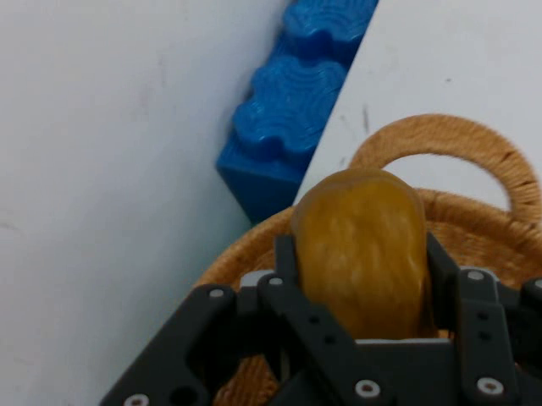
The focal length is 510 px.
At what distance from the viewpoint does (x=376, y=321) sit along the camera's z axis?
0.520 ft

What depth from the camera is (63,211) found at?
43.4 centimetres

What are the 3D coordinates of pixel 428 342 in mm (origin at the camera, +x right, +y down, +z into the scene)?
(36, 33, 119)

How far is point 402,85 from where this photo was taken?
0.467 meters

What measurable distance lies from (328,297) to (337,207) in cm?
3.0

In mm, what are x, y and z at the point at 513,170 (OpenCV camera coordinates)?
(124, -16, 265)

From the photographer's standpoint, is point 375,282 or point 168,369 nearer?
point 168,369

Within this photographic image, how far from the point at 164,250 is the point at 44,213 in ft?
0.580

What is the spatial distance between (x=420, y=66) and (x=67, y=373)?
443 mm

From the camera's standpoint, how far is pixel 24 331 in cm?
43.6

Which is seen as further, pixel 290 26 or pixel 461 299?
pixel 290 26

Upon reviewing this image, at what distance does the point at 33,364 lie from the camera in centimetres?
45.7

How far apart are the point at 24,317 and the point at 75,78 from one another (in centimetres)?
20.3

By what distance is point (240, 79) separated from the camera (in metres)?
0.605

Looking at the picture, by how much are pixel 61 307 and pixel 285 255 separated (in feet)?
1.188

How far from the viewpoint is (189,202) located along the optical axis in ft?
1.936

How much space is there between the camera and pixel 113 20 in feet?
1.370

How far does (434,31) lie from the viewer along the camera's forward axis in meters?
0.488

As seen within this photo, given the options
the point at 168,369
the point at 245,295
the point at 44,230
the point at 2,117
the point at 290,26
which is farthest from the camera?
the point at 290,26

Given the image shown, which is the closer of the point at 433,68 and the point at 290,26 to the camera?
the point at 433,68

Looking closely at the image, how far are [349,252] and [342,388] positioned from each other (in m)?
0.072

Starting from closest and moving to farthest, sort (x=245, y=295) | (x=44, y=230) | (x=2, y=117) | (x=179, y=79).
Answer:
1. (x=245, y=295)
2. (x=2, y=117)
3. (x=44, y=230)
4. (x=179, y=79)

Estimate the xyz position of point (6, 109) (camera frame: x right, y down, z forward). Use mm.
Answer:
(-184, -65, 359)
